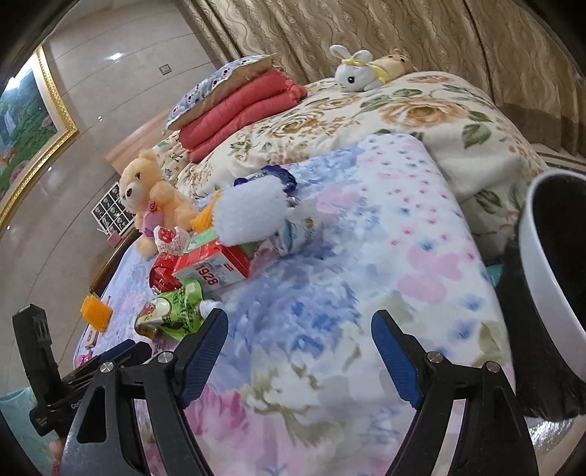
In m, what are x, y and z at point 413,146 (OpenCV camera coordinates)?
(0.176, -0.159, 0.284)

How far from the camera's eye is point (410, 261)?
0.544ft

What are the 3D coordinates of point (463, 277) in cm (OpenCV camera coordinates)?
(12.2, 1.9, 13.2)

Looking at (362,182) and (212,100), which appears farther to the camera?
(212,100)

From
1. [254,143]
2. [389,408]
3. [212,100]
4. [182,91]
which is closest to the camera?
[389,408]

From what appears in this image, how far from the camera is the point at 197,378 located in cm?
7.0

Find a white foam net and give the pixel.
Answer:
(249, 212)

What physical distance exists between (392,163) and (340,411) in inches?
11.37

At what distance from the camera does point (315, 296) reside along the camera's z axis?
0.615 feet

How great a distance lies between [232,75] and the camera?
65.8cm

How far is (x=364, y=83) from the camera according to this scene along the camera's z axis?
56.1 centimetres

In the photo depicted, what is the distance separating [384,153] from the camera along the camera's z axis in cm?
29.8

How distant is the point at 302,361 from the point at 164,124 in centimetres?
109.2

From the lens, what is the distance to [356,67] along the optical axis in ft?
1.753

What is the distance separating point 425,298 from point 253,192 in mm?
162

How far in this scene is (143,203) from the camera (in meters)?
0.380

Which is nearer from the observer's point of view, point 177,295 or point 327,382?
point 327,382

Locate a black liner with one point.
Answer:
(564, 250)

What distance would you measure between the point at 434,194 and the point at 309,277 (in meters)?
0.158
